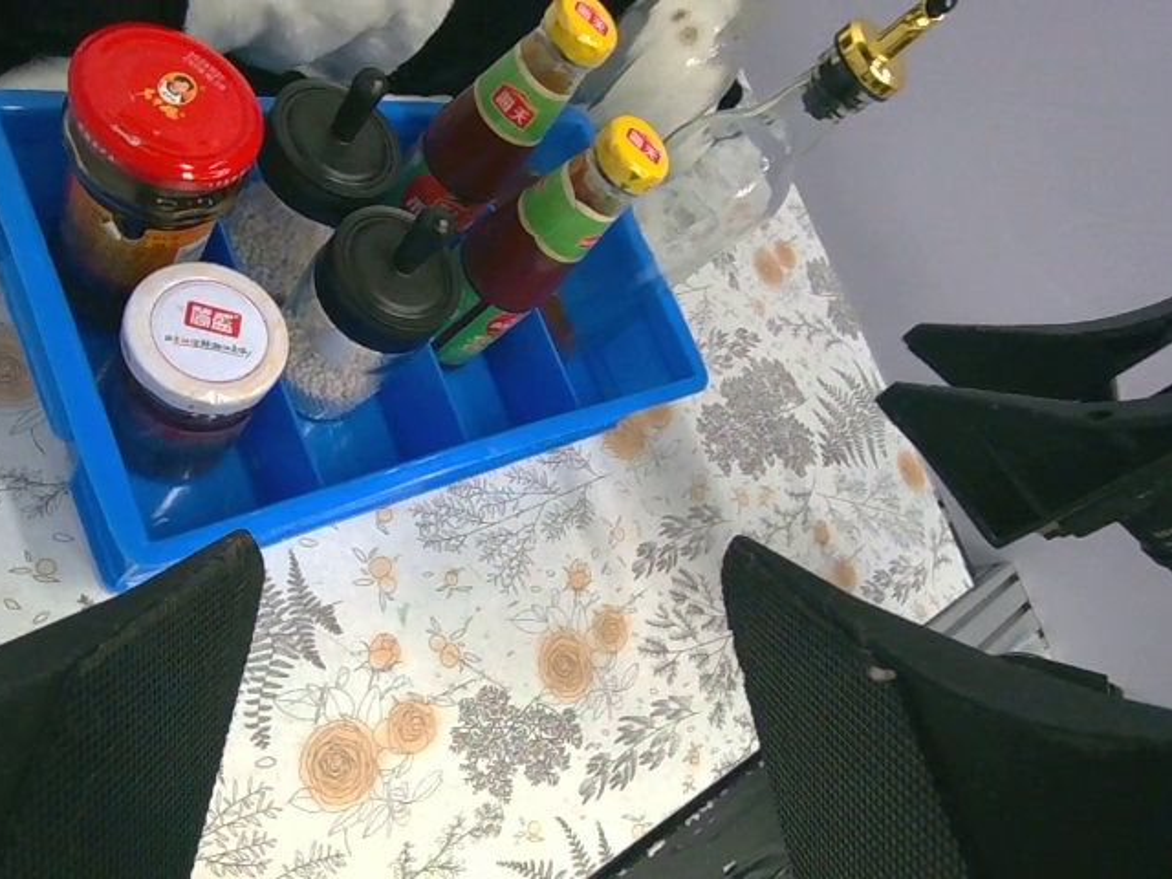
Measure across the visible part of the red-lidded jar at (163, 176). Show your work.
Real size ≈ 6.1 cm
Edges: (70, 173), (240, 179)
Size in the image = √((240 - 70)² + (179 - 173)²) = 170 px
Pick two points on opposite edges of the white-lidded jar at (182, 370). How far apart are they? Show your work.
Real size ≈ 5.2 cm
Edges: (122, 355), (266, 391)
Size in the image = √((266 - 122)² + (391 - 355)²) = 148 px
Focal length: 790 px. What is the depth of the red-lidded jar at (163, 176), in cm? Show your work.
Depth = focal length × real size / size in the image = 790 × 6.1 / 170 = 28.3 cm
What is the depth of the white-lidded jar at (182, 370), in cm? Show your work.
Depth = focal length × real size / size in the image = 790 × 5.2 / 148 = 27.8 cm
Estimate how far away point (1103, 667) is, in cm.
75.6
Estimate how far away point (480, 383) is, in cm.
49.0
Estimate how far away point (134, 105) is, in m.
0.268
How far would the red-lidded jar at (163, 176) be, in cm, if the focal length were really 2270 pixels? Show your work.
Depth = focal length × real size / size in the image = 2270 × 6.1 / 170 = 81.5 cm
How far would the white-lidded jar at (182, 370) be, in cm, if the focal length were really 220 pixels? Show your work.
Depth = focal length × real size / size in the image = 220 × 5.2 / 148 = 7.7 cm
